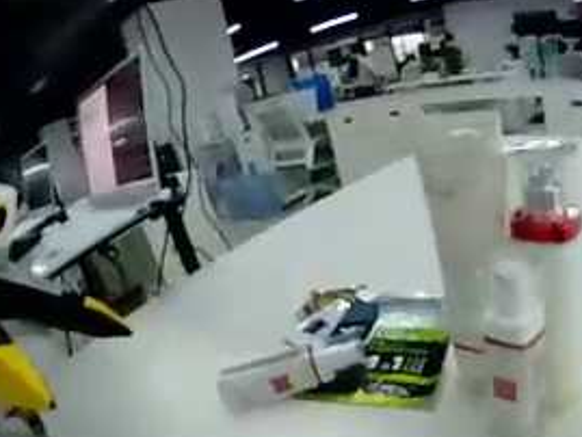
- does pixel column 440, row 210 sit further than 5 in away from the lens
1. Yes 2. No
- 1. Yes
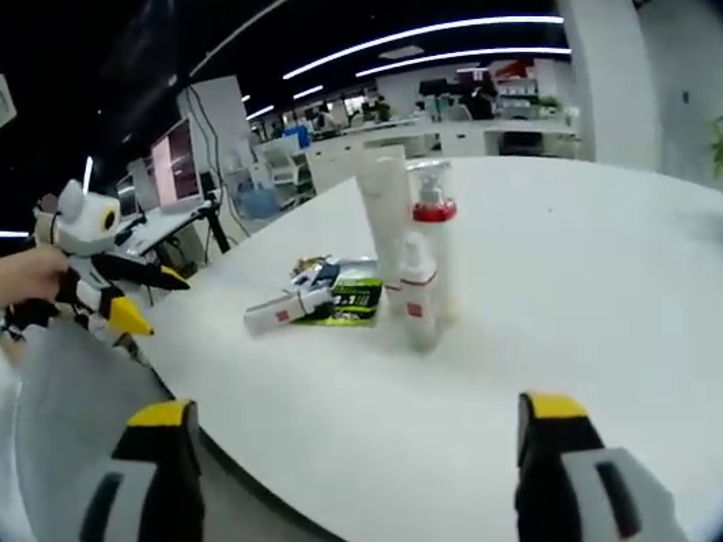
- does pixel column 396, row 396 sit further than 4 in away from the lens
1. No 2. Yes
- 2. Yes
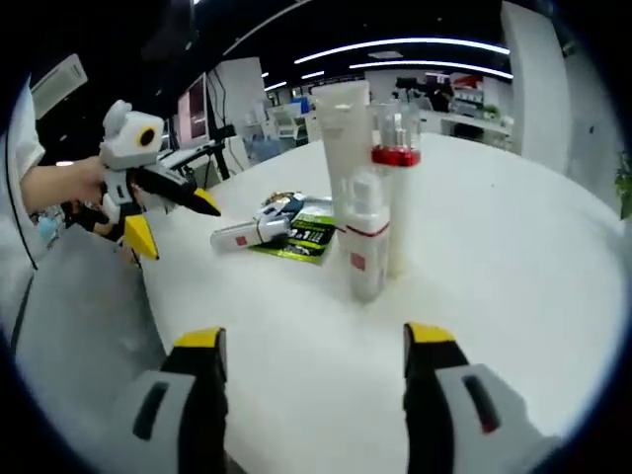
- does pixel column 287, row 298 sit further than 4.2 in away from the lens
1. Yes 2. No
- 1. Yes
